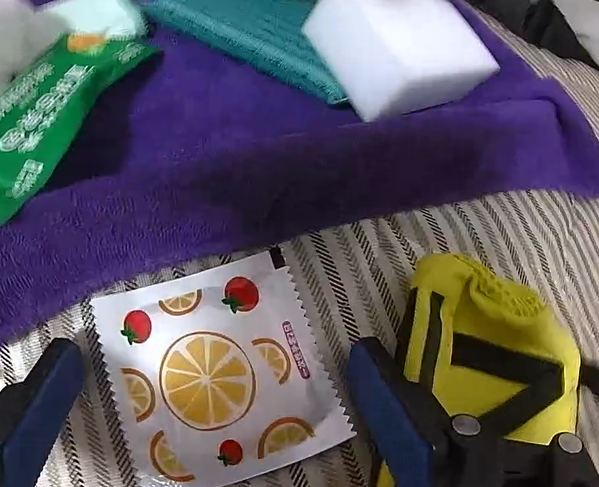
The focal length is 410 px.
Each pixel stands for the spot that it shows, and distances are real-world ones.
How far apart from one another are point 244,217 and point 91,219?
0.044m

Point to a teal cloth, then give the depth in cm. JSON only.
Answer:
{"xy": [248, 23], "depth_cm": 15.9}

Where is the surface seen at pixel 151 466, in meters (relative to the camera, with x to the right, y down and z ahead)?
(-0.039, 0.064, 0.096)

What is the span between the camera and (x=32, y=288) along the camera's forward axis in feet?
0.313

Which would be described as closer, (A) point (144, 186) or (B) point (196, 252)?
(A) point (144, 186)

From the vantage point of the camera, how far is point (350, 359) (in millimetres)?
117

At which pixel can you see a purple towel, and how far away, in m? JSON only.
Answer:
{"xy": [156, 175], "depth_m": 0.096}

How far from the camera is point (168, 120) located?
0.486ft

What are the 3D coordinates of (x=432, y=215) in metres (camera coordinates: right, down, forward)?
(0.053, -0.011, 0.152)

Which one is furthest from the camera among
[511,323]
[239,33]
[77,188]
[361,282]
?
[239,33]

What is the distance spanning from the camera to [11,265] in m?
0.088

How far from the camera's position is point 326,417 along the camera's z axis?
112 millimetres

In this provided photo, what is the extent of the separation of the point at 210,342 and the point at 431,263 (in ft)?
0.239

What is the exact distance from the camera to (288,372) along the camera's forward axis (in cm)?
11.6

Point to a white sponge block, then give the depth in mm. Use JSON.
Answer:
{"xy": [399, 50], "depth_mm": 127}

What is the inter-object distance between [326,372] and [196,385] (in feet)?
0.128

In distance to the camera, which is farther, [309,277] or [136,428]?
[309,277]

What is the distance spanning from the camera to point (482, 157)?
0.473ft

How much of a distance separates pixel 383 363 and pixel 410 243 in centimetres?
5.6

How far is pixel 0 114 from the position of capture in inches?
4.26
